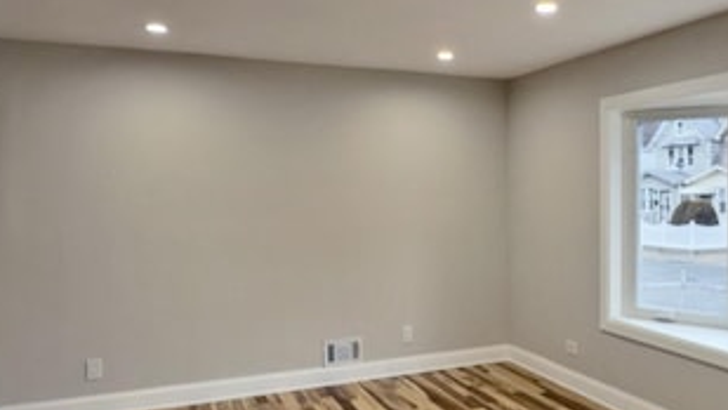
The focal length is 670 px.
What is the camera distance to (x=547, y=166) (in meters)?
5.22

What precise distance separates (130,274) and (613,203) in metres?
3.37

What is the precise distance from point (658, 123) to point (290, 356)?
3212mm

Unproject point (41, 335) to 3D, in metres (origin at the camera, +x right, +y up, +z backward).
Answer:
(-2.04, -0.89, -4.87)

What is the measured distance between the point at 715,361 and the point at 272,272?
3236 mm

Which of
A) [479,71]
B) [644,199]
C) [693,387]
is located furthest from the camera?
[479,71]

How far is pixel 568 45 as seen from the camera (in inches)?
174

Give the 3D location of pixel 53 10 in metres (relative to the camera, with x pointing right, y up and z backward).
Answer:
(-1.58, 0.99, -4.17)

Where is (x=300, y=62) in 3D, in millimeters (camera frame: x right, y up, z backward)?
(-411, 1024, -5332)

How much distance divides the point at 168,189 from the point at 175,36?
3.48ft

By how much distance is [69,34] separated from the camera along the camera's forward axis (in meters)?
4.71

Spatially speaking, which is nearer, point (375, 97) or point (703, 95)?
point (703, 95)

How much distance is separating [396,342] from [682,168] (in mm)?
2640

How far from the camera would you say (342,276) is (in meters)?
5.39

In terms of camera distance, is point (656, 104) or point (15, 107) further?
point (15, 107)

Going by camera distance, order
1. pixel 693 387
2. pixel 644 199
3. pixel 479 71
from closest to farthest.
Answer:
pixel 693 387
pixel 644 199
pixel 479 71

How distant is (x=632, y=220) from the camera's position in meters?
4.46

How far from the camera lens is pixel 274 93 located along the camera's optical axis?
5324 mm

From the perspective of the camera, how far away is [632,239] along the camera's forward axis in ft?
14.6

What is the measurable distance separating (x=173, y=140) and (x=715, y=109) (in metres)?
3.66

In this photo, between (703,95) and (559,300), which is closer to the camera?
(703,95)

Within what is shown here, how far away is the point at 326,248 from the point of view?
5372 millimetres

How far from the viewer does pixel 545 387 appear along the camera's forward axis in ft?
15.9
